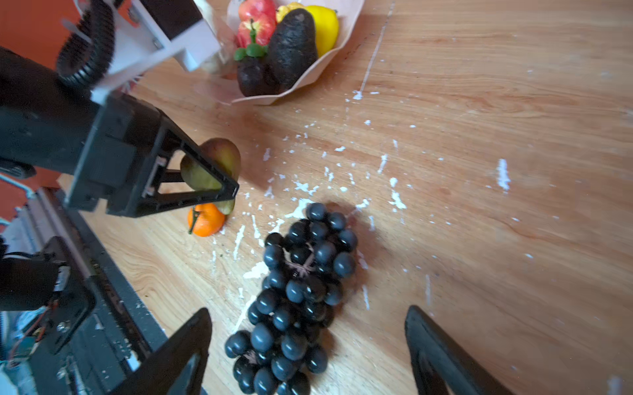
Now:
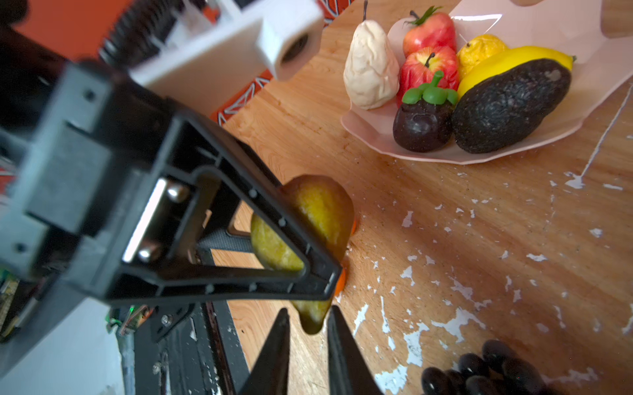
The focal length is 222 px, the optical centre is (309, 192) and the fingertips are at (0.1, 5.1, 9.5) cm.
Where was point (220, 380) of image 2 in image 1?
[134, 346]
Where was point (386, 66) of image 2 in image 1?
[219, 34]
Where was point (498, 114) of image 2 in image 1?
[282, 51]
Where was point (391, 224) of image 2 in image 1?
[256, 162]
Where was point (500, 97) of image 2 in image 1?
[279, 39]
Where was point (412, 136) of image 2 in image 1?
[248, 86]
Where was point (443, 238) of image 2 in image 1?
[289, 158]
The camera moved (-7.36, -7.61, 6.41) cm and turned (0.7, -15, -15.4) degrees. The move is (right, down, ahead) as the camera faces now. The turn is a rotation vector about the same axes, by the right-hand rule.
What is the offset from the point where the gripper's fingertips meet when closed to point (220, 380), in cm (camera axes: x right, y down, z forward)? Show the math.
Same point in image 1: (134, 346)
Lens distortion: small
With the camera's turn undone = (134, 346) rotated by (-0.7, 15, 15.4) degrees = (185, 288)
Shift in y = 288 - 380 = -92 px
Pixels from centre = 288 - 192 = 96 px
Depth = (focal length × move down - pixels from centre × move ahead) / shift = (222 × (-7.61) - 96 × 6.41) / (-92) = (-1689.42 - 615.36) / (-92) = -2304.78 / (-92) = 25.1 cm
Right of the camera ≈ -10.0 cm
Down from the camera ≈ 19.9 cm
Offset = (right, down, depth) - fingertips = (-10.0, 19.9, 25.1) - (0.1, 5.1, 9.5) = (-10.1, 14.8, 15.6) cm
Between the fingers? no
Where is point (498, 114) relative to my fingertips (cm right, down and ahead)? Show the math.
Same point in image 1: (282, 51)
Lens distortion: small
With the camera's turn undone = (282, 51) rotated by (-0.7, 15, 15.4) degrees = (379, 57)
Shift in x = 379 - 498 = -119 px
Pixels from centre = 379 - 309 = 70 px
Depth = (focal length × move right - pixels from centre × move ahead) / shift = (222 × (-7.36) - 70 × 6.41) / (-119) = (-1633.92 - 448.7) / (-119) = -2082.62 / (-119) = 17.5 cm
Right of the camera ≈ 15.0 cm
Down from the camera ≈ -5.8 cm
Offset = (right, down, depth) - fingertips = (15.0, -5.8, 17.5) - (0.1, 5.1, 9.5) = (14.9, -10.9, 8.0) cm
Between the fingers? no
